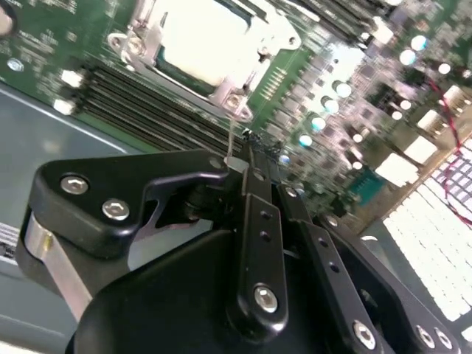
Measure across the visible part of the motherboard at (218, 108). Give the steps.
Physical span ~ 26.1 cm
Endpoints: (54, 108), (466, 108)
Apparent span = 466 - 54 = 412 px
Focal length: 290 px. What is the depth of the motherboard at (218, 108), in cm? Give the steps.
Distance = focal length * physical span / apparent span = 290 * 26.1 / 412 = 18.4 cm
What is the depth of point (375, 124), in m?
0.206
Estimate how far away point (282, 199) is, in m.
0.116
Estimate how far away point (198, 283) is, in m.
0.067
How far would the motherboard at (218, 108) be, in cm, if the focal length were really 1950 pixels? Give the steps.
Distance = focal length * physical span / apparent span = 1950 * 26.1 / 412 = 123.5 cm
